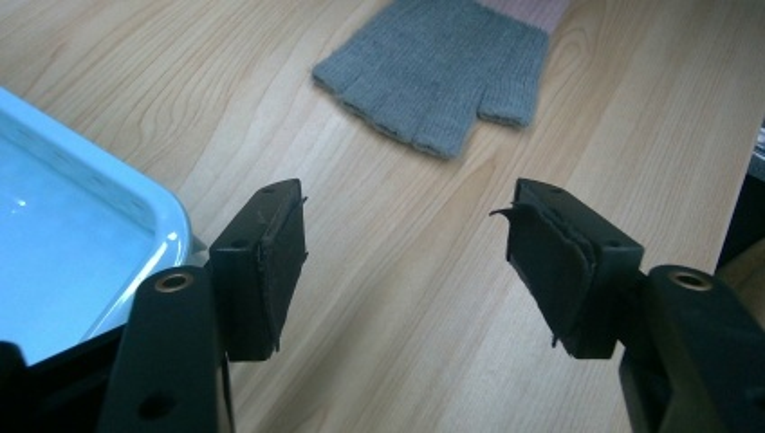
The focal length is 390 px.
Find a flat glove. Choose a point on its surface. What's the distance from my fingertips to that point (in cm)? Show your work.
Where the fingertips would meet: at (399, 199), depth ≈ 10.8 cm
Flat glove: at (442, 62), depth ≈ 22.2 cm
Forward = object depth - fingertip depth = 22.2 - 10.8 = 11.4 cm
Right of the fingertips ≈ 2.9 cm
Down from the fingertips ≈ -8.3 cm
Distance = √(forward² + right² + down²) = √(11.4² + 2.9² + (-8.3)²) = 14.4 cm
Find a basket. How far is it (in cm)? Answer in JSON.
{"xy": [82, 244], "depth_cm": 17.5}
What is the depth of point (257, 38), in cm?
22.8
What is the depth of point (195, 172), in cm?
19.4
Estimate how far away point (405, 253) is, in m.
0.186
